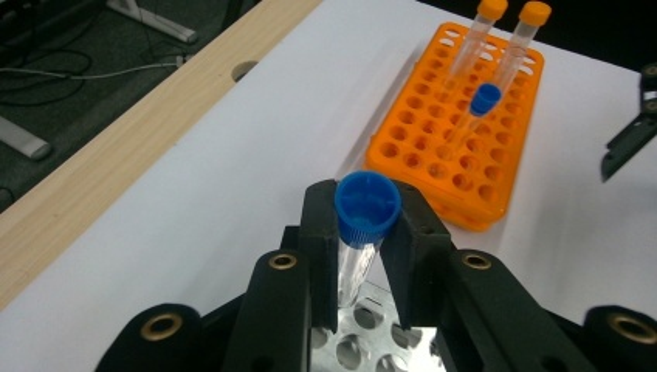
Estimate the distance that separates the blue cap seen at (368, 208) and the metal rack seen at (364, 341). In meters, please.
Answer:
0.126
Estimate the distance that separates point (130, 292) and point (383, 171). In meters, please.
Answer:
0.227
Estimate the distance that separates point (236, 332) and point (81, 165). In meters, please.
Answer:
0.389
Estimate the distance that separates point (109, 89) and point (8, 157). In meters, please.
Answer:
0.403
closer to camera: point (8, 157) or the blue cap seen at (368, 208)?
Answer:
blue cap seen at (368, 208)
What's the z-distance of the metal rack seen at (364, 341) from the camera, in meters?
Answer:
0.189
